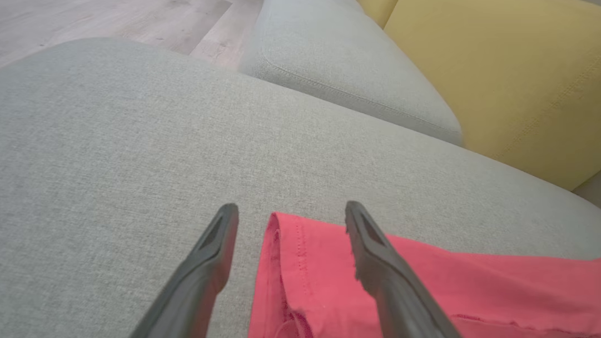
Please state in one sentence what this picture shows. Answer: The picture shows a pinkish-red cloth lying on a grey upholstered surface, with two dark gripper fingers in the foreground.
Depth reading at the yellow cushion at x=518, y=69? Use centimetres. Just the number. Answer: 65.3
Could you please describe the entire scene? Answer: Two dark gripper fingers extend into view from the bottom of the image, on either side of part of a pinkish-red piece of fabric. The fabric rests on a grey upholstered seat, beside which are another grey cushioned section and a yellow cushion. A light wood-look floor is visible at the upper left.
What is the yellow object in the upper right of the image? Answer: It is an upholstered cushion.
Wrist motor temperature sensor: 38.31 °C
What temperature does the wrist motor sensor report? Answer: 38.31 °C
